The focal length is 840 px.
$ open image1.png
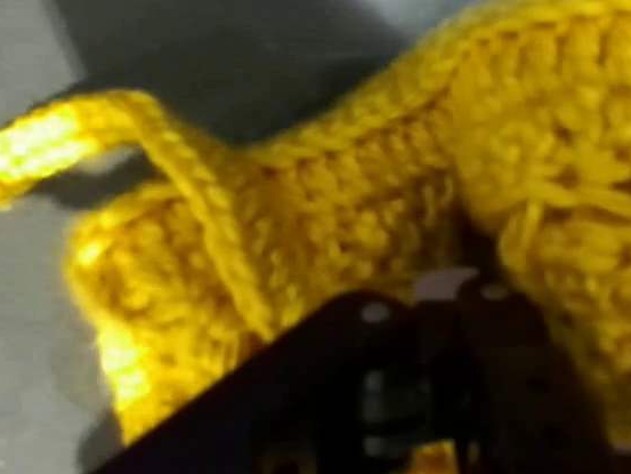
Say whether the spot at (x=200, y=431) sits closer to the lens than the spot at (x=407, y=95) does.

yes

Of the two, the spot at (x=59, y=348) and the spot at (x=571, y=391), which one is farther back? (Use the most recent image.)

the spot at (x=59, y=348)

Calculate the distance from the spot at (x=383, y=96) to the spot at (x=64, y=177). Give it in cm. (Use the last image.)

7.3 centimeters

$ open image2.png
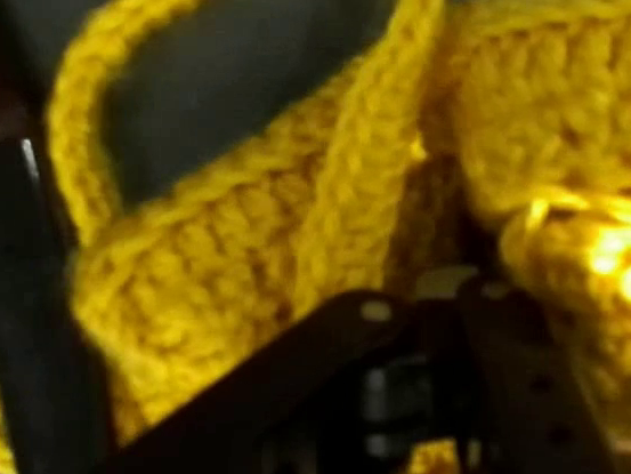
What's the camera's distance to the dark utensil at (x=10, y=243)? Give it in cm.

17.3 centimeters

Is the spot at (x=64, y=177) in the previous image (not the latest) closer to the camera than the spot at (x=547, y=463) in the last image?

no

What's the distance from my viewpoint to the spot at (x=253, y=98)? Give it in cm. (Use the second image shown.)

17.3 centimeters

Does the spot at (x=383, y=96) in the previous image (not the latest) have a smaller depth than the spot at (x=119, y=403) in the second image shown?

yes

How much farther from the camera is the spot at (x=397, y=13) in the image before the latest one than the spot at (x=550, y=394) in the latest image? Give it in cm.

7.7 centimeters

